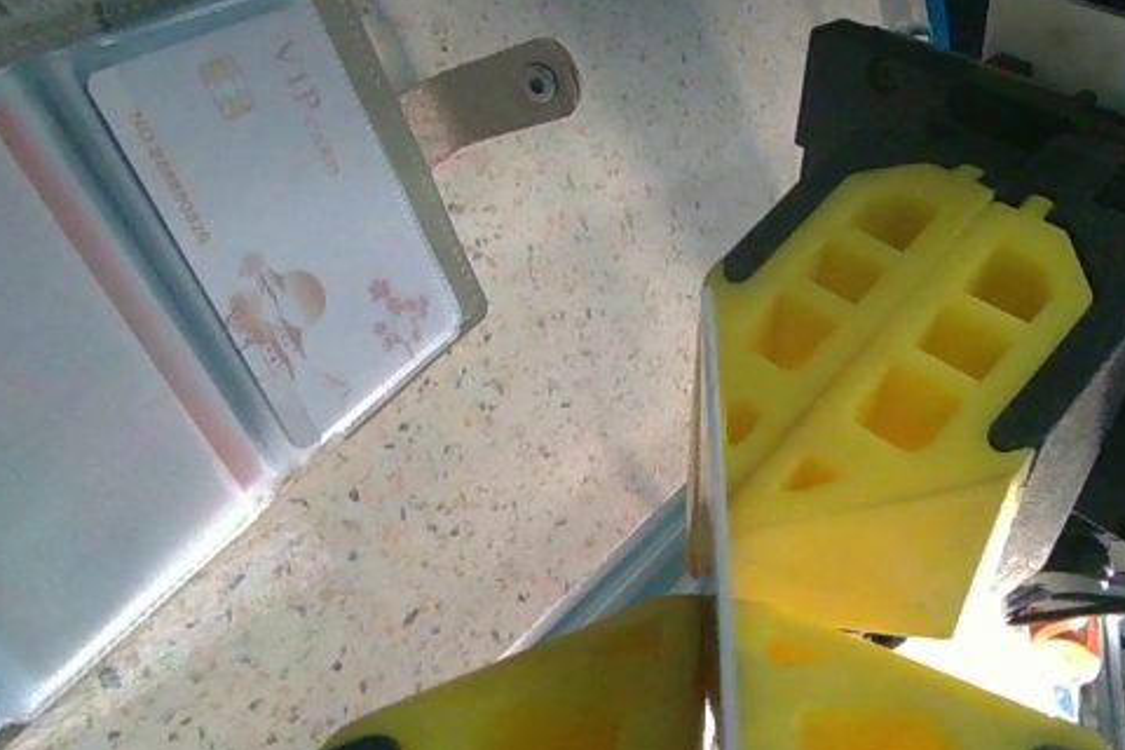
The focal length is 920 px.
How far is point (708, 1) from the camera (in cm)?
37.8
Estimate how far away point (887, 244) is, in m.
0.13
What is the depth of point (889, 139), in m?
0.14
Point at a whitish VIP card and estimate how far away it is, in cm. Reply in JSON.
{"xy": [240, 125], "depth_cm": 18.9}
